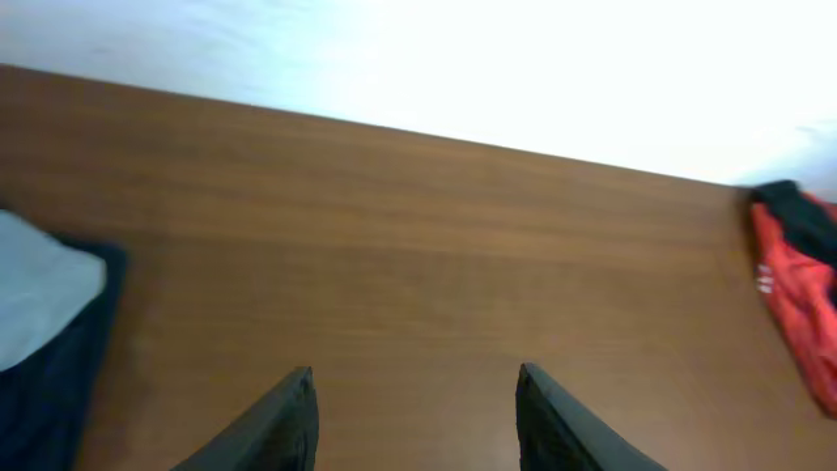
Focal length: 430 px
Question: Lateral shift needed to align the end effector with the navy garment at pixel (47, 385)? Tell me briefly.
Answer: Around 234 mm to the left.

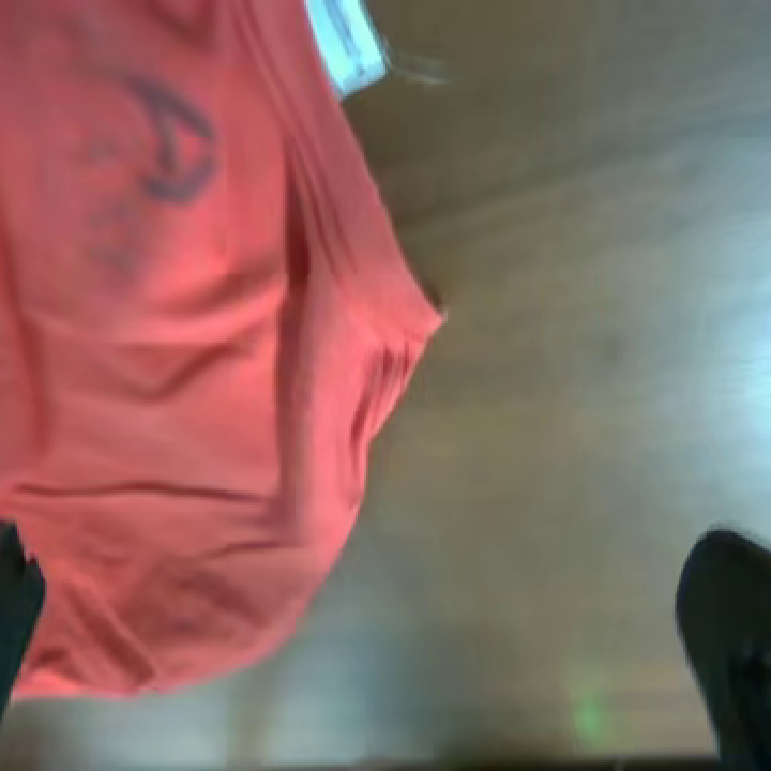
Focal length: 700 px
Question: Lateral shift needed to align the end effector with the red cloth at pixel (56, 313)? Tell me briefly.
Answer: Around 119 mm to the left.

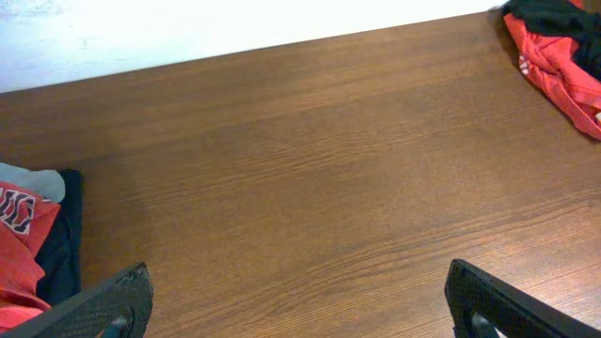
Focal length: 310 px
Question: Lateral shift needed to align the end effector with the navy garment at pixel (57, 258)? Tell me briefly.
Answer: Around 274 mm to the left.

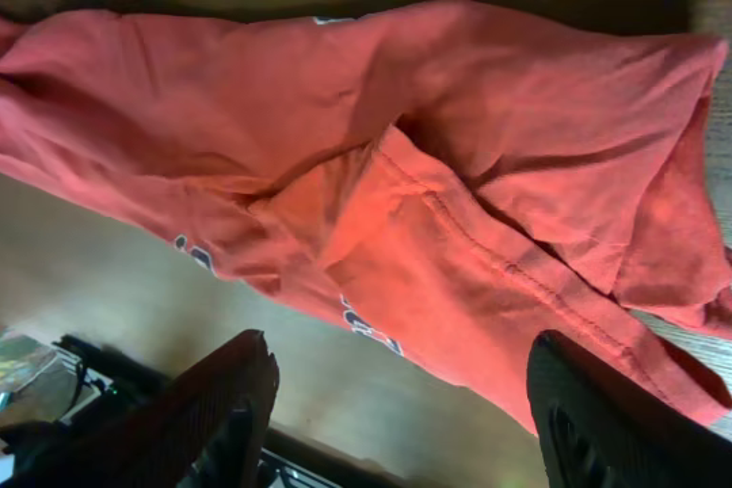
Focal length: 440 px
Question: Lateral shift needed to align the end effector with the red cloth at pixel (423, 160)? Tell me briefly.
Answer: Around 8 mm to the right.

